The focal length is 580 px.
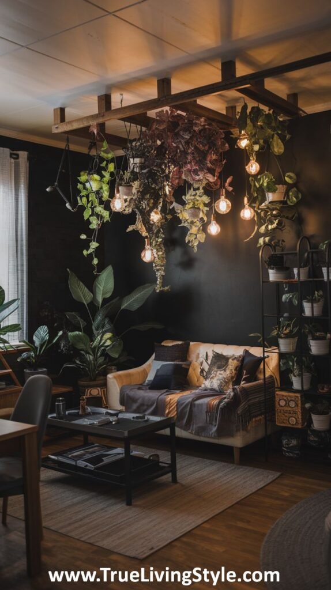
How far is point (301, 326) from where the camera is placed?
532 centimetres

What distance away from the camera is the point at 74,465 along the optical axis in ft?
14.8

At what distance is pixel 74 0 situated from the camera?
326 centimetres

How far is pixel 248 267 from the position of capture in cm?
586

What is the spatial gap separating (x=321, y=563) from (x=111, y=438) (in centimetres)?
169

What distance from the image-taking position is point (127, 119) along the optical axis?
4.98 metres

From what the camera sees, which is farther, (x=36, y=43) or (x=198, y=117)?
(x=198, y=117)

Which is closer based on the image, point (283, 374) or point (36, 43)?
point (36, 43)

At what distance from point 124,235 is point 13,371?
2099 millimetres

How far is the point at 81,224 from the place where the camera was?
22.7 ft

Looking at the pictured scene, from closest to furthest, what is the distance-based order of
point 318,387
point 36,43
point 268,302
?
point 36,43, point 318,387, point 268,302

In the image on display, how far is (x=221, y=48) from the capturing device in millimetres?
3912

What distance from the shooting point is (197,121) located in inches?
194

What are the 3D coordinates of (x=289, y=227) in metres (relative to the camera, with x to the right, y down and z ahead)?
(1.17, -0.64, 5.48)

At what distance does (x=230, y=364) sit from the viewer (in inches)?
213

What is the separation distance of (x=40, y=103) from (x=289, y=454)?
379cm

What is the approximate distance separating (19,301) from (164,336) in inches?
65.5

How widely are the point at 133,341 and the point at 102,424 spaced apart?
8.56ft

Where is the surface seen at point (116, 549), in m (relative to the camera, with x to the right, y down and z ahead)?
(-0.29, 1.48, 3.38)

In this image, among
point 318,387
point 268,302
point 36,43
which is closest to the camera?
point 36,43

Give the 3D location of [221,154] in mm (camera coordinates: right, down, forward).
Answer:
(572, -1443, 5969)

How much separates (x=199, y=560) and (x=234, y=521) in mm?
582

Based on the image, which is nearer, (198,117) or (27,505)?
(27,505)
